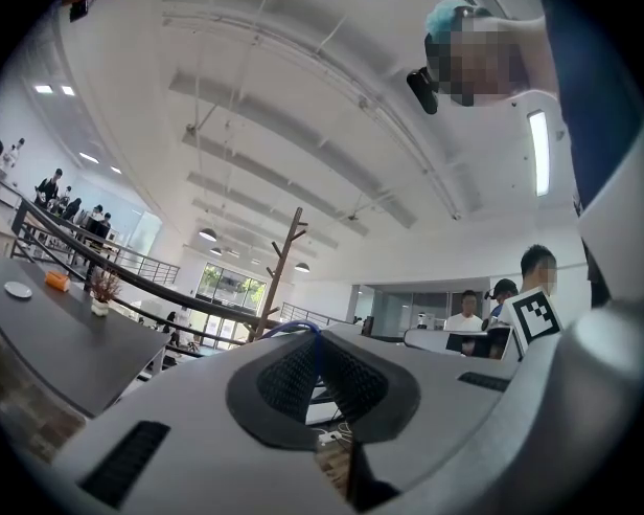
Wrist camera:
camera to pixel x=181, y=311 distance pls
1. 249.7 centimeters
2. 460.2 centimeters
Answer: 2
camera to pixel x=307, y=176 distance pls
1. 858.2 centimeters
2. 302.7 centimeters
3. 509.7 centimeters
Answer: 2
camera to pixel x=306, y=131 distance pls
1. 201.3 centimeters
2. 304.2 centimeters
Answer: 1
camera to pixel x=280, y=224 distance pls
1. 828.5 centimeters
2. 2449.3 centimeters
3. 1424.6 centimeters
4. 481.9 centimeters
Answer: 4
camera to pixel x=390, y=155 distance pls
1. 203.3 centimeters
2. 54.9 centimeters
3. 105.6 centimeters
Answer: 1
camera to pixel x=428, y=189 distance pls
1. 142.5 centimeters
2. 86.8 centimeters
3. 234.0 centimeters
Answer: 3
